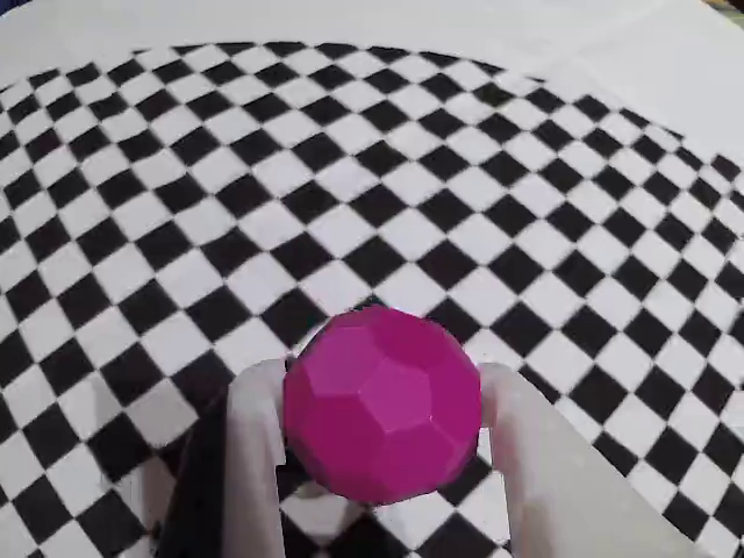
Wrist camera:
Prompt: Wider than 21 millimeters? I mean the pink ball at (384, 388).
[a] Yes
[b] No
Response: a

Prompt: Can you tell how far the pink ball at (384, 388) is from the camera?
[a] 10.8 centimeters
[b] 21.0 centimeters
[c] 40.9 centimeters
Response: a

